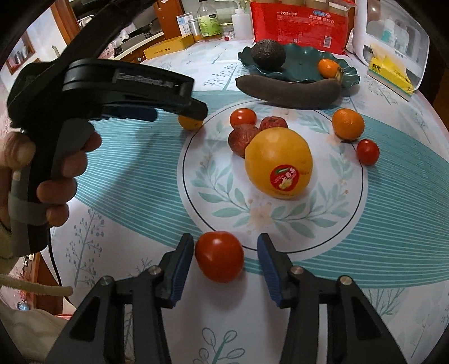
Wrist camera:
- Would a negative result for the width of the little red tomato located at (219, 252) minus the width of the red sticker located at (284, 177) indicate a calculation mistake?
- Yes
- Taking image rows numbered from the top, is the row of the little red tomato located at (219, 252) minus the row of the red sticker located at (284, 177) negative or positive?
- Positive
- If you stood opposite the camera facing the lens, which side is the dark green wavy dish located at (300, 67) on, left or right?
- Left
